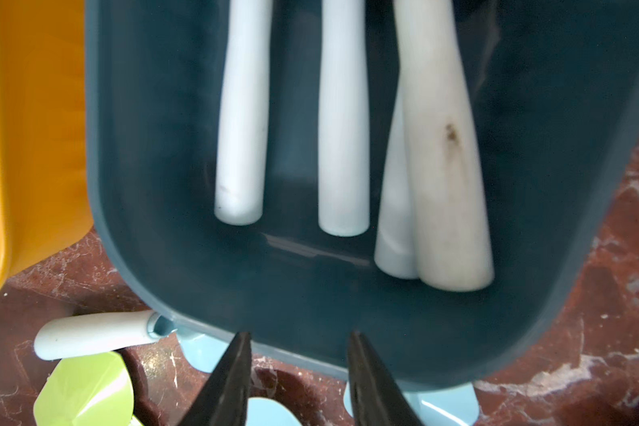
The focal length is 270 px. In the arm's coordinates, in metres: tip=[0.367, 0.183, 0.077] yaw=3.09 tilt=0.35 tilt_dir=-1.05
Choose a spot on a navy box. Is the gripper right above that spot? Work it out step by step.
Navy box: at (154, 154)
Where the gripper would land: (314, 290)
Offset right in the image: about -0.076 m
Offset up in the image: about 0.058 m
Image right, in the arm's axes = (cos(yaw), sin(yaw)) = (cos(3.09), sin(3.09)) = (-0.999, 0.052)
Image up, in the arm's axes = (-sin(yaw), cos(yaw)) = (-0.052, -0.999)
Move = offset right * image right + offset up * image up = -0.076 * (-0.999, 0.052) + 0.058 * (-0.052, -0.999) = (0.073, -0.062) m
Goal = tip + move = (0.367, 0.183) + (0.073, -0.062) = (0.440, 0.121) m
Length of the move = sqrt(0.073^2 + (-0.062)^2) = 0.096 m
Lined up (within 0.02 m)? 0.096 >= 0.02, so no
